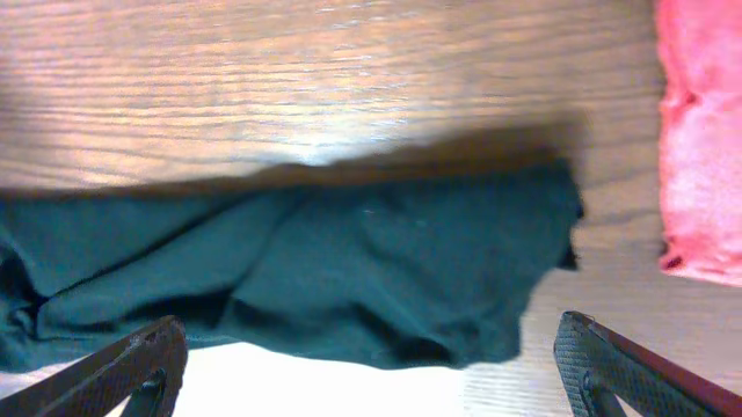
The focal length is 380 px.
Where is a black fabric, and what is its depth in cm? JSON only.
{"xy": [377, 276], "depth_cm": 21.5}
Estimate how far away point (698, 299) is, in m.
0.23
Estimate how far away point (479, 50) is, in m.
0.20
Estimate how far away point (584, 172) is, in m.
0.21
